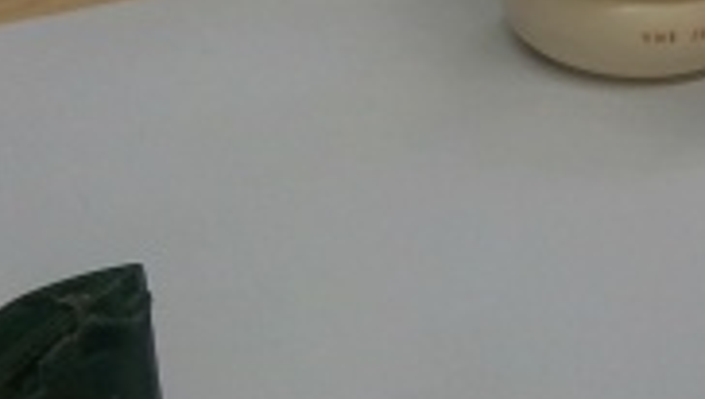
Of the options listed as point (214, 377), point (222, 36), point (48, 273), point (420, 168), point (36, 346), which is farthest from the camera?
point (222, 36)

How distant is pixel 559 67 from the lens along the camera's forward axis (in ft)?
1.033

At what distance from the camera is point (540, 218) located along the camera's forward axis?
24.5 centimetres

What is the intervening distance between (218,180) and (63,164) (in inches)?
2.14

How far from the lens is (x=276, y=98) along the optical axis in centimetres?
31.7

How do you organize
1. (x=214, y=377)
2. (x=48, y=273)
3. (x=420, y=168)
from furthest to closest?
(x=420, y=168) > (x=48, y=273) > (x=214, y=377)

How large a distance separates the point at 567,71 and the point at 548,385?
155 mm

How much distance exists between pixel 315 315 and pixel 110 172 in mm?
102

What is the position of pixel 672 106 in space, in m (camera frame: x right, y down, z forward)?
(0.112, -0.033, 0.286)

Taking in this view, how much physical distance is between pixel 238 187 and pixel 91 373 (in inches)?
7.86

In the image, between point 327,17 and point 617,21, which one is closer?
point 617,21

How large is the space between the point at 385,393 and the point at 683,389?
0.233 feet

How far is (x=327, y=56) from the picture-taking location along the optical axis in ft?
1.117

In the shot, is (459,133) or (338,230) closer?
(338,230)

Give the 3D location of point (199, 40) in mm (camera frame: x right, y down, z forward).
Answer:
(-60, -63, 361)

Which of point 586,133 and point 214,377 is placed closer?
point 214,377

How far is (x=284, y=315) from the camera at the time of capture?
0.225 metres

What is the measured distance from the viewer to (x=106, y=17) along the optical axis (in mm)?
388

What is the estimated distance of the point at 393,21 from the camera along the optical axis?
0.360m

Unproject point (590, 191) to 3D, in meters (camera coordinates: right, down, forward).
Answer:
(0.073, -0.003, 0.252)

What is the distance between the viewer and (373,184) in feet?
0.878

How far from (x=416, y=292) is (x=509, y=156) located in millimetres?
69

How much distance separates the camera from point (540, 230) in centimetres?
24.0
